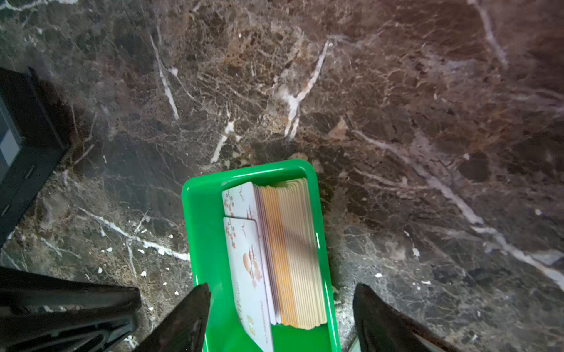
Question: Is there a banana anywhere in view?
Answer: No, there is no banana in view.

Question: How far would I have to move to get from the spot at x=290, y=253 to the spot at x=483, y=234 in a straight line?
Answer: 12.1 centimetres

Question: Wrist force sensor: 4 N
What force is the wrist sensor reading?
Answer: 4 N

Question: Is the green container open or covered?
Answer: Open at the top

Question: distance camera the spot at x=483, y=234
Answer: 12.3 centimetres

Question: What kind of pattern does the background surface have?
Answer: It has a dark, marble-like pattern with pale veins running through it.

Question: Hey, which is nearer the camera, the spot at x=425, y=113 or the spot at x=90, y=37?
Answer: the spot at x=425, y=113

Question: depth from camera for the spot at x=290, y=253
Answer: 12.5 centimetres

